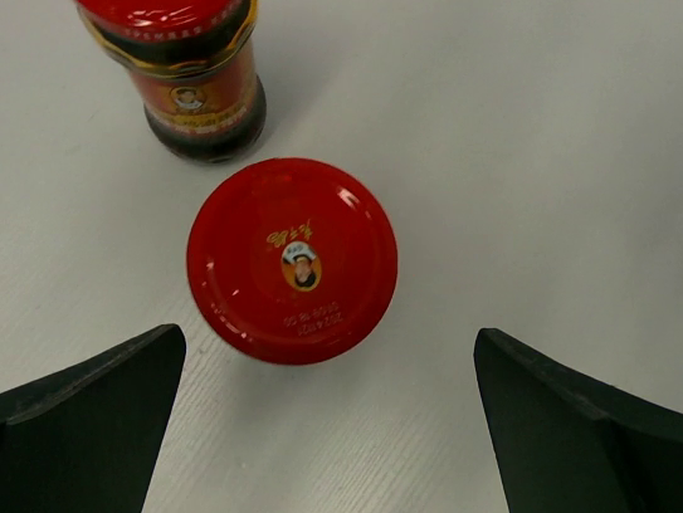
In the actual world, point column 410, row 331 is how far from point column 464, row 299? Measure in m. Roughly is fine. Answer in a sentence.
The real-world distance between point column 410, row 331 and point column 464, row 299 is approximately 0.04 m.
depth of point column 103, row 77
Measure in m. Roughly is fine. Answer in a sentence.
The z-distance from the camera to point column 103, row 77 is 0.29 m.
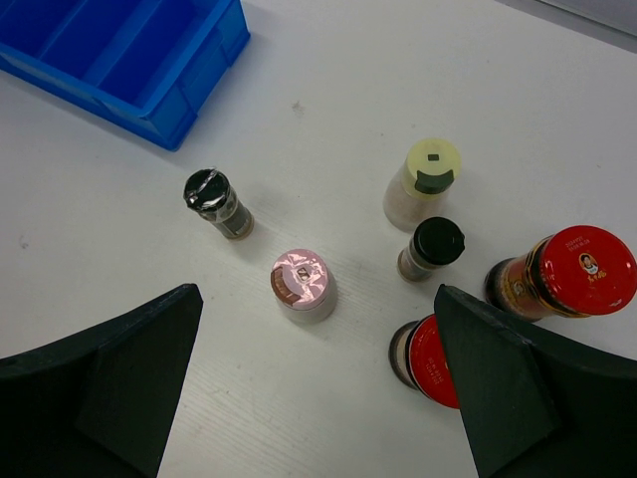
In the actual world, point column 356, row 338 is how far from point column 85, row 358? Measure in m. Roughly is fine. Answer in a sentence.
The real-world distance between point column 356, row 338 and point column 85, row 358 is approximately 0.34 m.
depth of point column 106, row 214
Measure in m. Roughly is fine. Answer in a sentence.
The z-distance from the camera to point column 106, row 214 is 0.45 m.
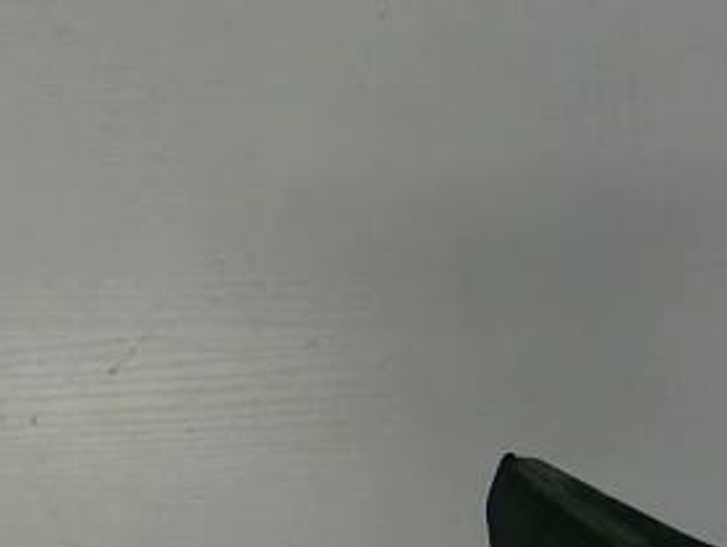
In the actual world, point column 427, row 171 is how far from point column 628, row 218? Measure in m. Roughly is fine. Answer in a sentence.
The real-world distance between point column 427, row 171 and point column 628, row 218 is approximately 0.07 m.
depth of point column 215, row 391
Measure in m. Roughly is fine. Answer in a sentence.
The z-distance from the camera to point column 215, row 391 is 0.38 m.
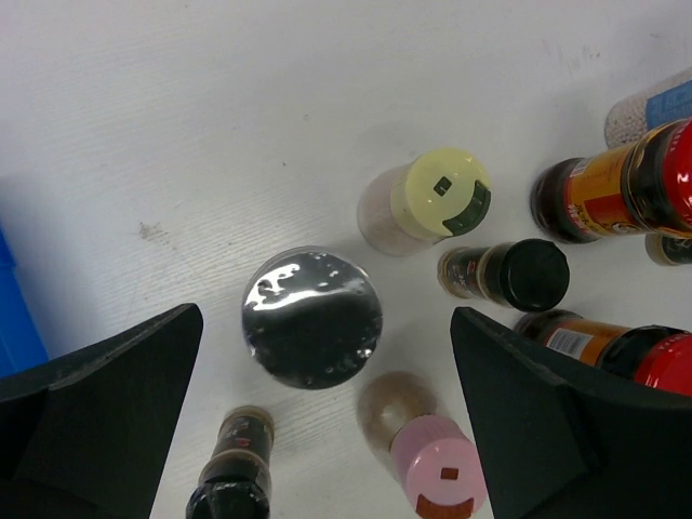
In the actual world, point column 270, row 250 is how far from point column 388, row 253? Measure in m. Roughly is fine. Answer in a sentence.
The real-world distance between point column 270, row 250 and point column 388, row 253 is approximately 0.09 m.
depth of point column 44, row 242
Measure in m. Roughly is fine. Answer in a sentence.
The z-distance from the camera to point column 44, row 242 is 0.29 m.
